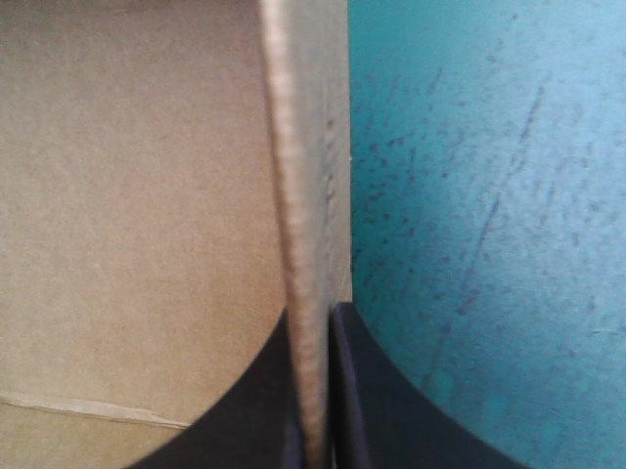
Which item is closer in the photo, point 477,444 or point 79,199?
point 477,444

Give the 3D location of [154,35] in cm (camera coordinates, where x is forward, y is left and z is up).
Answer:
(16.4, 5.3, 6.0)

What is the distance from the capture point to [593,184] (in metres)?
0.207

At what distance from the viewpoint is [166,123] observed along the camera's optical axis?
17.2 centimetres

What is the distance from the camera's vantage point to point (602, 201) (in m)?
0.205

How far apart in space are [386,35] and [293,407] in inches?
8.95

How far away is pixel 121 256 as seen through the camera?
7.52 inches

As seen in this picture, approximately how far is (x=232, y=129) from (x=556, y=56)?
0.157m

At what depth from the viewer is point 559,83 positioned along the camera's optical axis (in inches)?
8.70

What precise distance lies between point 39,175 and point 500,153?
0.196 metres

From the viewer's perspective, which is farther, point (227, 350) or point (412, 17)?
point (412, 17)

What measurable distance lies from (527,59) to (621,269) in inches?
4.06

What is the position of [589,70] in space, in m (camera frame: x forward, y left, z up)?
(0.217, -0.123, 0.063)

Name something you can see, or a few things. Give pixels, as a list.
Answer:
- thin board (304, 195)

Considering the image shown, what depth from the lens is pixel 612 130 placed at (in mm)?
209

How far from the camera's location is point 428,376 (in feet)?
0.708

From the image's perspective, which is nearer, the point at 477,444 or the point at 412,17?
the point at 477,444

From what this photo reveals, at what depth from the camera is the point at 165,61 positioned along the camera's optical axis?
0.543ft
